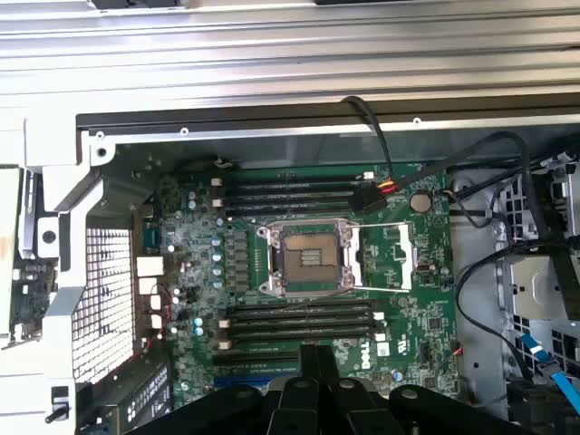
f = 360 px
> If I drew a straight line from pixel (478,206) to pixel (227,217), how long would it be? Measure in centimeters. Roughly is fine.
Around 26 centimeters.
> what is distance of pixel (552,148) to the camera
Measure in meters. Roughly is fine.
Looks like 0.30 meters.
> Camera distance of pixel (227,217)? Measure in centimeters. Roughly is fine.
It's roughly 36 centimeters from the lens.
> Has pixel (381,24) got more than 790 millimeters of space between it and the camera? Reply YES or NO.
NO
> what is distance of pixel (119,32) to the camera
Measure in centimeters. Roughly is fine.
39 centimeters, roughly.
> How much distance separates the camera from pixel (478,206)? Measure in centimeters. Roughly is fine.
Depth: 37 centimeters.
